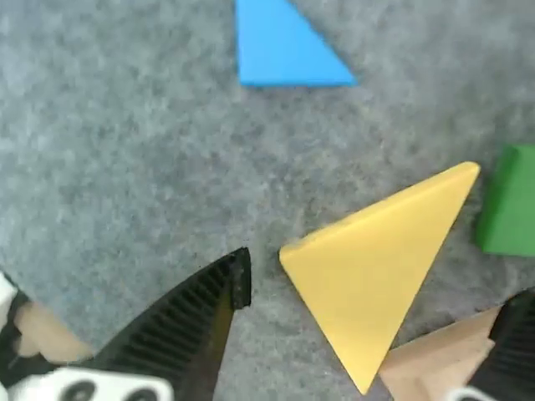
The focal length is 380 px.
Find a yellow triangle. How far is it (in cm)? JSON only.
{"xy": [380, 279], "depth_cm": 14.1}
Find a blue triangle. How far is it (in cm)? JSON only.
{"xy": [279, 47], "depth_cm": 11.3}
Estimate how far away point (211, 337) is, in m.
0.095
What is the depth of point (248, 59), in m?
0.114
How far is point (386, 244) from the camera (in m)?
0.136
